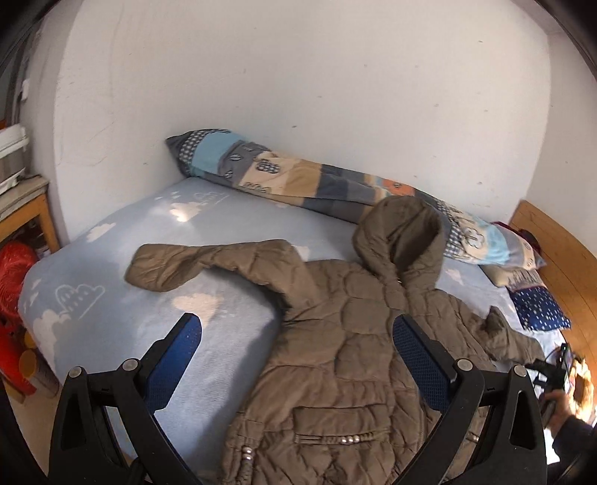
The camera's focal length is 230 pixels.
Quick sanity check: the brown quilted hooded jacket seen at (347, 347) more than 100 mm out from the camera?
Yes.
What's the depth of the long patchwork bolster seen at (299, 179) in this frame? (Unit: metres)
0.829 m.
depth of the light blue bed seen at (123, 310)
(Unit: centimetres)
31.8 cm.
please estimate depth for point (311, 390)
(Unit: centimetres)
26.3 cm.
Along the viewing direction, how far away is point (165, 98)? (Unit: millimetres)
604 mm.
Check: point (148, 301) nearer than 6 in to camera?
No.
